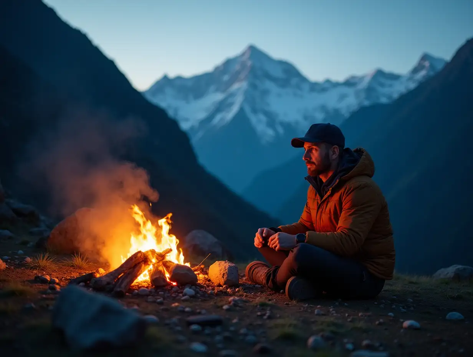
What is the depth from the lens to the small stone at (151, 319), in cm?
383.8
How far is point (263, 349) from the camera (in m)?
3.29
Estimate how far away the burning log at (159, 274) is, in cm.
560.2
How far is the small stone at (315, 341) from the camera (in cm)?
344.1
